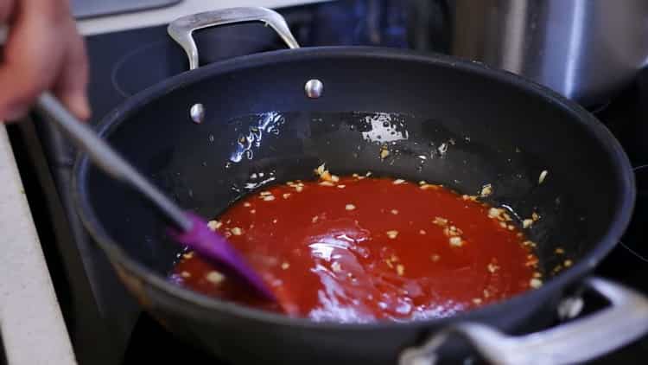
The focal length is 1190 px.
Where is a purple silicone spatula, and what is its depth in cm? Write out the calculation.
Pixel: (174, 214)
Endpoints: (38, 99), (280, 304)
Apparent span = √((280 - 38)² + (304 - 99)²) = 317 px
Real span ≈ 16.7 cm
Distance = focal length × real span / apparent span = 1190 × 16.7 / 317 = 62.7 cm
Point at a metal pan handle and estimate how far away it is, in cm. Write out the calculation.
Pixel: (222, 19)
Endpoints: (167, 31), (284, 19)
Apparent span = √((284 - 167)² + (31 - 19)²) = 118 px
Real span ≈ 8.2 cm
Distance = focal length × real span / apparent span = 1190 × 8.2 / 118 = 82.7 cm
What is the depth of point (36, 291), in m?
0.73
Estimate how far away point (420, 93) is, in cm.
82.0
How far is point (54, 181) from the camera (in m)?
0.83
